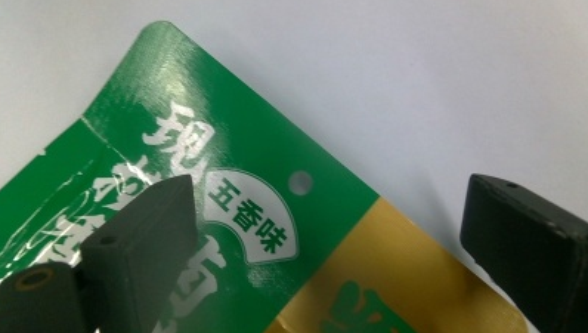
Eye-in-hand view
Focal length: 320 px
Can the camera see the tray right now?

Nope.

